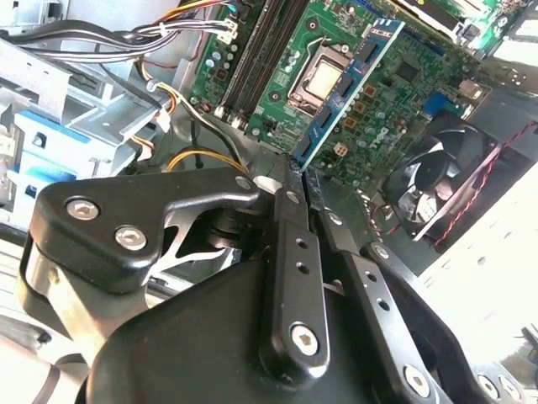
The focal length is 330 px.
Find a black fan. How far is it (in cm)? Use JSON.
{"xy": [426, 184], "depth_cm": 27.6}
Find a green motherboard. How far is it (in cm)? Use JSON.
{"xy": [424, 69], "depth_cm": 32.7}
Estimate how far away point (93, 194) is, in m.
0.082
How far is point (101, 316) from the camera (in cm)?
6.8
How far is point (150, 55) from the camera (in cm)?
34.1
